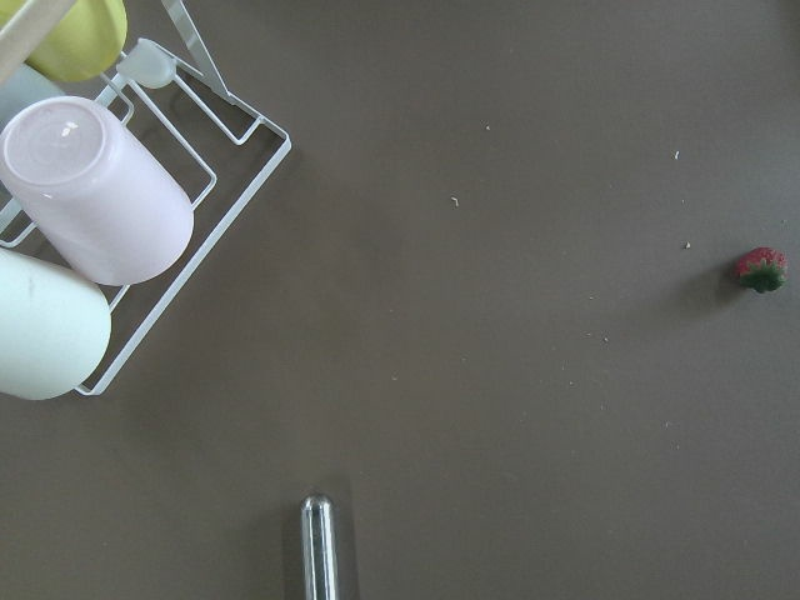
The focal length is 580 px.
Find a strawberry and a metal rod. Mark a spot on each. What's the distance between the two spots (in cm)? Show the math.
Strawberry: at (763, 268), depth ≈ 40.7 cm
Metal rod: at (318, 506), depth ≈ 38.1 cm
Difference across the image ≈ 34.6 cm
Depth difference = 40.7 − 38.1 = 2.6 cm
Total distance = √(difference across the image² + depth difference²) = √(34.6² + 2.6²) = 34.7 cm
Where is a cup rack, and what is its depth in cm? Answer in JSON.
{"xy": [206, 74], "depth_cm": 40.5}
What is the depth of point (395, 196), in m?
0.430
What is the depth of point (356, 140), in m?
0.434
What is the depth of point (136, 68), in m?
0.270
